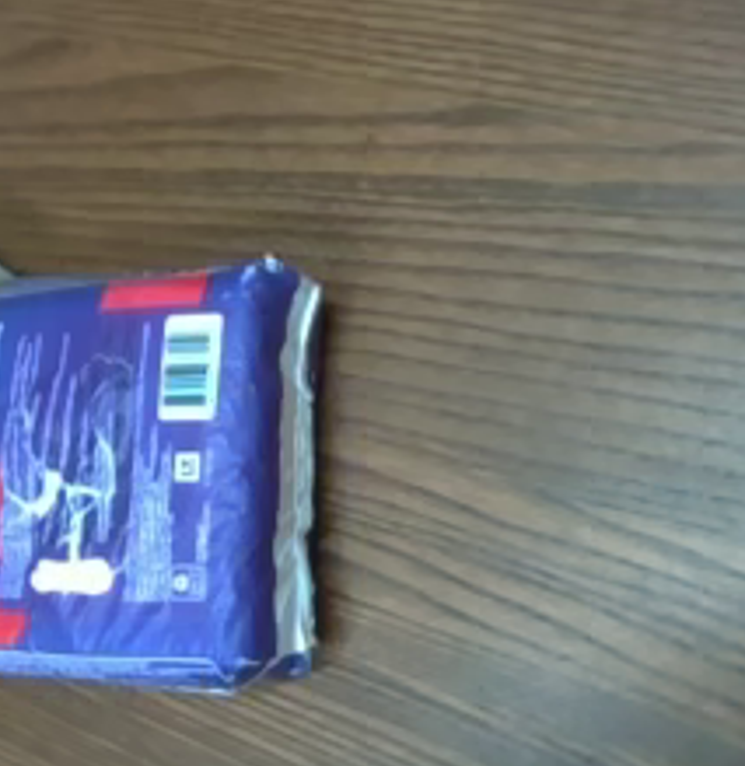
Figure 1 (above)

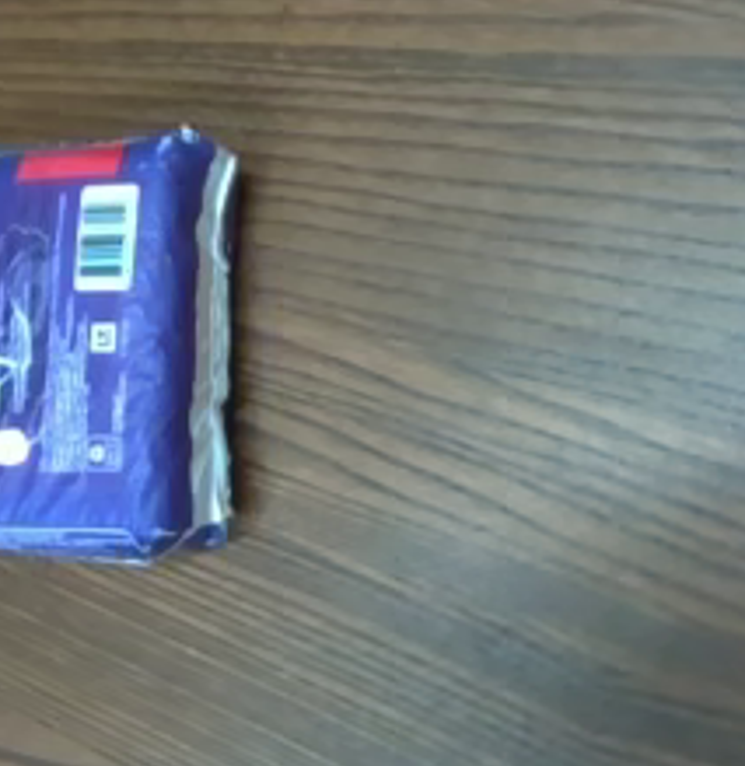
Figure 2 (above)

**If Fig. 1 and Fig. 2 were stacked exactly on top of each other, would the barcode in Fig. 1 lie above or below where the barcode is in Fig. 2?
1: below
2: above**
1

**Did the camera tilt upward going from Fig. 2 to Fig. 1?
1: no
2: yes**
2

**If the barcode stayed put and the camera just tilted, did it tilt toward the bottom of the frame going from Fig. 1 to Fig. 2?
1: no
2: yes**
2

